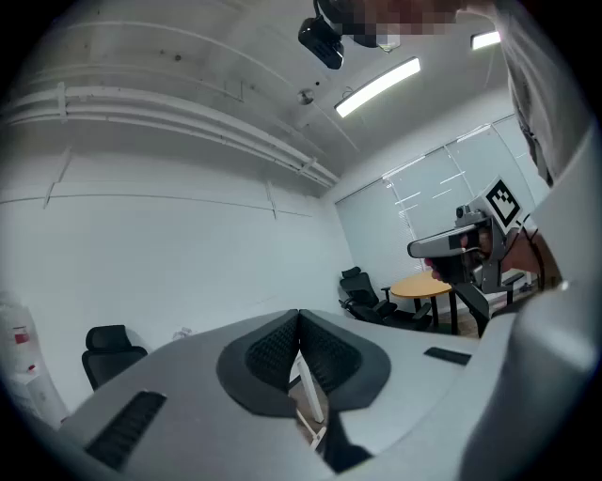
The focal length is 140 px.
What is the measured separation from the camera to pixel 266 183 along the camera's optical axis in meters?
2.01

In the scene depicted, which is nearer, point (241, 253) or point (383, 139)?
point (241, 253)

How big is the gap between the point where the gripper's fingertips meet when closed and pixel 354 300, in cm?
120.3

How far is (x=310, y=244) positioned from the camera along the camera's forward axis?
2213 mm

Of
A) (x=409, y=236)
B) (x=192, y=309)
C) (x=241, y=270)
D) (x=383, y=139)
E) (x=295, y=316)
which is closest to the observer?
(x=295, y=316)

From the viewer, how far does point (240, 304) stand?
1.17 meters

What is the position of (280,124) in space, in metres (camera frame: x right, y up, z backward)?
(-0.266, 1.676, -1.706)

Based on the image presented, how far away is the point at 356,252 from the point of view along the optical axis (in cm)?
248.6

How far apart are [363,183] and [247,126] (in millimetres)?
2107

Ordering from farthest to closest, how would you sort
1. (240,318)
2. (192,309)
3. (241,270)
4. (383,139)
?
1. (383,139)
2. (241,270)
3. (240,318)
4. (192,309)

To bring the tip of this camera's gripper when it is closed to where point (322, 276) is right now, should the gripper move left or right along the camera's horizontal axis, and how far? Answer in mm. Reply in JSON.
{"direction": "right", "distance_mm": 344}

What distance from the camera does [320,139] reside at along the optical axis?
8.801 feet

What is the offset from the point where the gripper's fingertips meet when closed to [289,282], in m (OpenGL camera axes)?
(-0.128, -0.454, -1.551)

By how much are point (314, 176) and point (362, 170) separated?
961mm

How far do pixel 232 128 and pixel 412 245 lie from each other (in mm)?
1779

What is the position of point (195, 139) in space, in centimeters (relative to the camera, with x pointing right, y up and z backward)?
(-132.9, 129.2, -134.2)

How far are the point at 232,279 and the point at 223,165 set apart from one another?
1.39m

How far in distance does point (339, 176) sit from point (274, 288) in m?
2.51

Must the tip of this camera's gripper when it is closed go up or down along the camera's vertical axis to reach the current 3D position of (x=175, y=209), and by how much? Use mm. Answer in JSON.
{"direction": "up", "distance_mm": 322}

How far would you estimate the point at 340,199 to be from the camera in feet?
8.91

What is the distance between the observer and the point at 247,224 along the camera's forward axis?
152.9cm

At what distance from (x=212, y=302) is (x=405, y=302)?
2525 millimetres

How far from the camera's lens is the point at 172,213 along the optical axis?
0.98m

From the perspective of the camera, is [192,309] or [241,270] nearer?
[192,309]

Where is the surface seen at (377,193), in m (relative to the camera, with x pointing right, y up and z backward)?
(1.363, 0.807, -2.223)

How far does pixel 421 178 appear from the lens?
1699 millimetres
